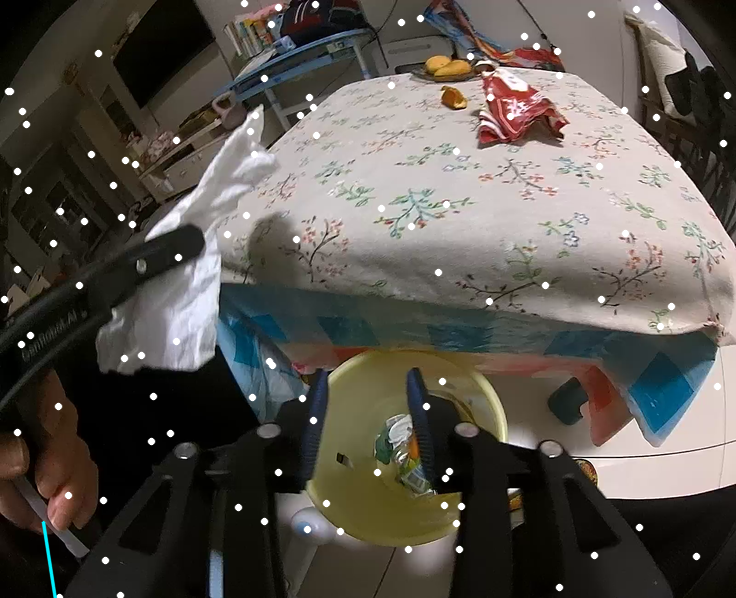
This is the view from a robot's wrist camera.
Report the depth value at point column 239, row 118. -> approx. 127.5 centimetres
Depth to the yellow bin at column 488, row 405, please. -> approx. 25.2 centimetres
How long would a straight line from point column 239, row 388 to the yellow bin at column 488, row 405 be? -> approx. 28.3 centimetres
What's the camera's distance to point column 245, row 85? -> approx. 96.4 centimetres
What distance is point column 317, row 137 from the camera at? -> approx. 30.2 centimetres
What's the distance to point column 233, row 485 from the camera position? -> approx. 5.5 centimetres
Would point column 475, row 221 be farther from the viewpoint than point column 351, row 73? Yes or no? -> no
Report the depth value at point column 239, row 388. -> approx. 31.2 centimetres
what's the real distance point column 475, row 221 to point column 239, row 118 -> approx. 177.1 centimetres
